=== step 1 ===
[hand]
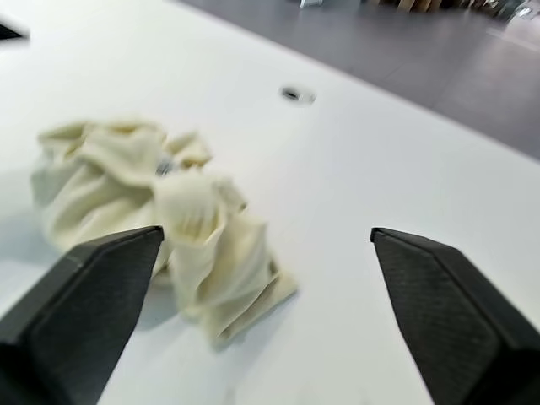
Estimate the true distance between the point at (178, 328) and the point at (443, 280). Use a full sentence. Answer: A straight line from the point at (178, 328) to the point at (443, 280) would be 6.0 inches long.
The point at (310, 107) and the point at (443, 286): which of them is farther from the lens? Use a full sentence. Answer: As for the point at (310, 107) and the point at (443, 286), the farther away is the point at (310, 107).
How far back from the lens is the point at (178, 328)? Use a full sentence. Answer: The photo places the point at (178, 328) at a depth of 6.4 inches.
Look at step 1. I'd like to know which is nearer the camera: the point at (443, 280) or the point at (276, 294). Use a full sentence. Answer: For the point at (443, 280) versus the point at (276, 294), closer to the camera is the point at (443, 280).
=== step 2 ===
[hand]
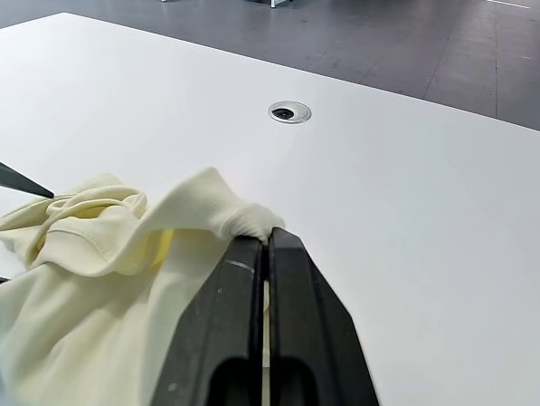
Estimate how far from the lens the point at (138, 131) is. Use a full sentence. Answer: The photo places the point at (138, 131) at a depth of 13.2 inches.
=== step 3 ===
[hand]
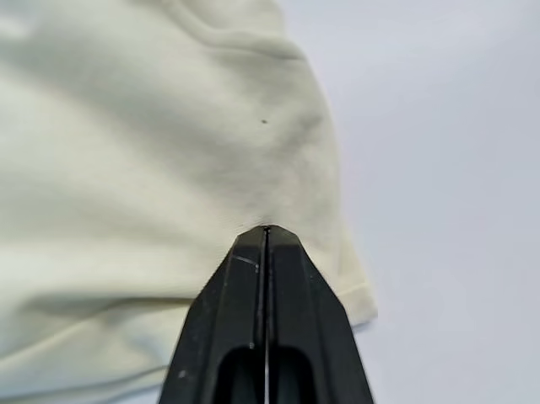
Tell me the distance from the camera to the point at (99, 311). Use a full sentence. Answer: The camera sees the point at (99, 311) at a depth of 3.4 inches.
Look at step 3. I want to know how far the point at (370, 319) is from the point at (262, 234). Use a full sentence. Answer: The vector from the point at (370, 319) to the point at (262, 234) has a length of 2.3 inches.
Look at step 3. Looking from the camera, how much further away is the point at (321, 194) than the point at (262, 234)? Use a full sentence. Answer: The extra depth of the point at (321, 194) over the point at (262, 234) is 0.9 inches.
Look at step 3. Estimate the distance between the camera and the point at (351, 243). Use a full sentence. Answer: The range from the camera to the point at (351, 243) is 4.1 inches.
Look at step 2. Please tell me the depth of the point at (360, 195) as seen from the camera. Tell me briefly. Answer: The point at (360, 195) is at a depth of 10.4 inches.
